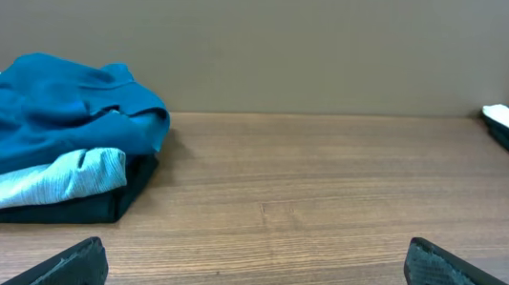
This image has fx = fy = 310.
Should you shift left or right to be lined up with the white garment at [87, 172]? -> Left
Question for the scene: gripper goes 5 inches ahead in its facing direction — is the white garment at [87, 172] still beyond it? (Y/N) -> Y
